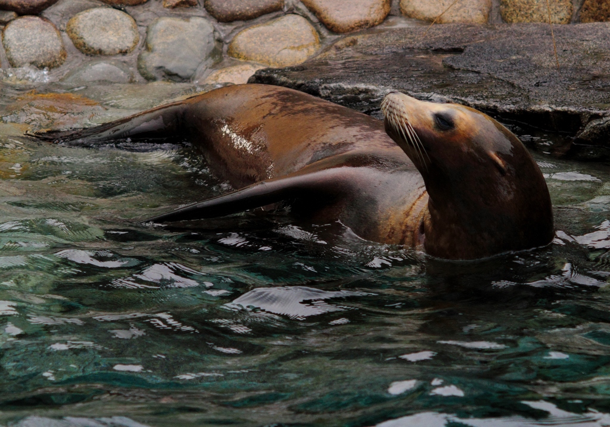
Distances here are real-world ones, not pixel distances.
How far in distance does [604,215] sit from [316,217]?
5.09 ft

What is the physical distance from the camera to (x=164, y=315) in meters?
4.64

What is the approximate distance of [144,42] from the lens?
16.2 meters

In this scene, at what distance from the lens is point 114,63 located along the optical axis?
15727mm

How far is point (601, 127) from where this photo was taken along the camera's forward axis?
945 cm

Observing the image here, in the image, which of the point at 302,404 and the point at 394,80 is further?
the point at 394,80

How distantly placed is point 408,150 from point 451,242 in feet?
1.57

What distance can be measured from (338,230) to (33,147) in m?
4.15

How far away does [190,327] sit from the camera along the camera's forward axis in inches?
174

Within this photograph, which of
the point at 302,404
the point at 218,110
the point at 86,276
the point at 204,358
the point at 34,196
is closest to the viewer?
the point at 302,404

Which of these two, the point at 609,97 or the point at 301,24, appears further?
the point at 301,24

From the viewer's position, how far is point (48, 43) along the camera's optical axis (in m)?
15.7

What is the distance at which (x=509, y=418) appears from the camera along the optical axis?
2852 mm

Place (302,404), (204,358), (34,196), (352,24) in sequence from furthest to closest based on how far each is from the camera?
(352,24) > (34,196) > (204,358) > (302,404)

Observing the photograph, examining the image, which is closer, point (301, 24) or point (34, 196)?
point (34, 196)

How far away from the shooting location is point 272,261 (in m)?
6.27

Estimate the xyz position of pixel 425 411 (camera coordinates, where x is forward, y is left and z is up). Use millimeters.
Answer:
(2930, -259, -425)

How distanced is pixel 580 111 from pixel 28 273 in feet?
17.9

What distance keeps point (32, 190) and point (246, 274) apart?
2953 millimetres

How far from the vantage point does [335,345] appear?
4.17m

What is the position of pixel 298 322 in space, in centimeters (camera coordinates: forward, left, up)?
(473, 2, -38)

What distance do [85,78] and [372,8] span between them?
358 cm

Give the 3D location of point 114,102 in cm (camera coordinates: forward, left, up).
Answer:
(1373, 192, 112)
